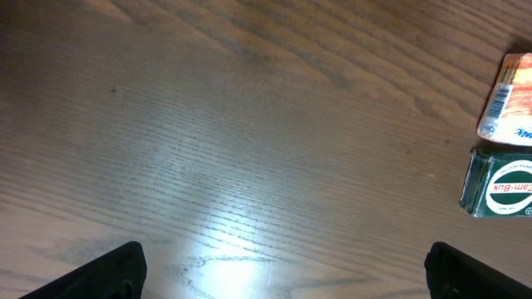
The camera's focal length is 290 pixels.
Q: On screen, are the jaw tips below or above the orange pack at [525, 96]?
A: The jaw tips appear below the orange pack at [525, 96] in the image.
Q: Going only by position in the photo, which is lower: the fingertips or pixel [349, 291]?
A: In the photo, pixel [349, 291] appears lower than the fingertips.
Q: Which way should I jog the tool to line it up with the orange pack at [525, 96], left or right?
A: Easy: right.
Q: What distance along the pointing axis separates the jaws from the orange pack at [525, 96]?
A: About 16.3 cm, forward only.
